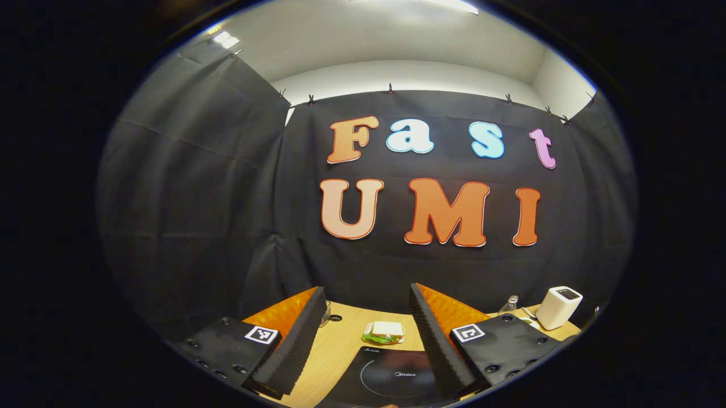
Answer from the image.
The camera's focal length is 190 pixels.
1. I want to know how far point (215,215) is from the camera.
Approximately 0.515 m.
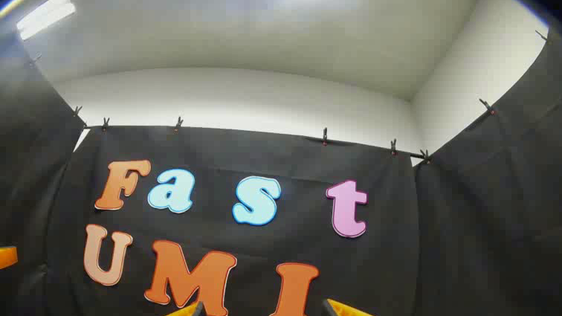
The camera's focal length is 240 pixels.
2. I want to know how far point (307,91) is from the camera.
Approximately 2.434 m.
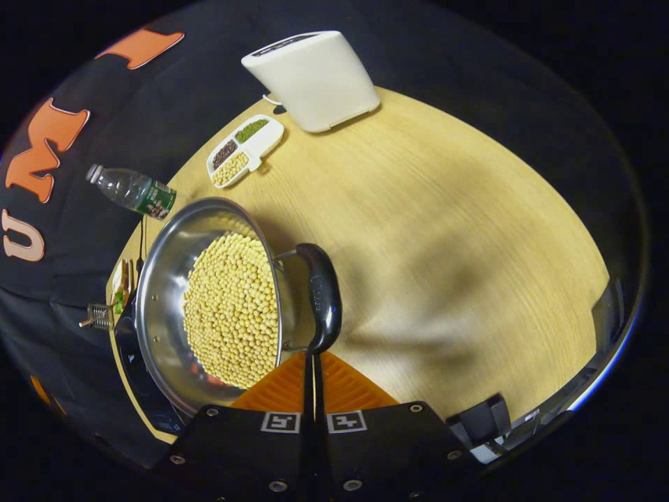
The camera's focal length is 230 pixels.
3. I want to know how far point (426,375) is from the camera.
Approximately 0.135 m.
